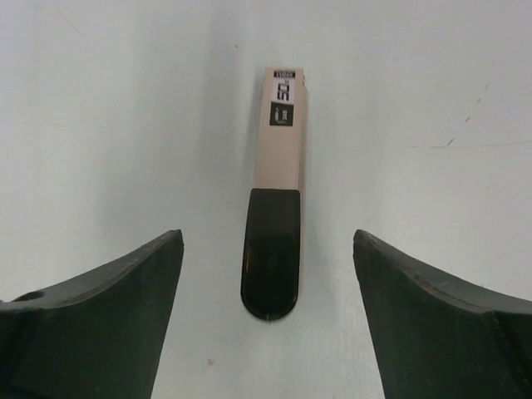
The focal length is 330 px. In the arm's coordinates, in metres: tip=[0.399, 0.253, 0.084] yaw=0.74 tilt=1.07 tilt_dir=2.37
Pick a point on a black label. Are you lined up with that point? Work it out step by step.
Black label: at (281, 112)
Going straight down, the gripper lands at: (269, 240)
Gap right in the picture ≈ 0.006 m
Gap up in the picture ≈ 0.073 m
Picture right, in the arm's axes = (cos(yaw), sin(yaw)) = (cos(0.74), sin(0.74)) = (0.738, 0.674)
Picture up, in the arm's axes = (-sin(yaw), cos(yaw)) = (-0.674, 0.738)
Move = gap right × picture right + gap up × picture up = 0.006 × (0.738, 0.674) + 0.073 × (-0.674, 0.738) = (-0.045, 0.058) m
Goal = tip + move = (0.399, 0.253) + (-0.045, 0.058) = (0.354, 0.311) m
Length of the move = √((-0.045)² + 0.058²) = 0.073 m
Lined up (within 0.02 m)? 0.073 ≥ 0.02, so no
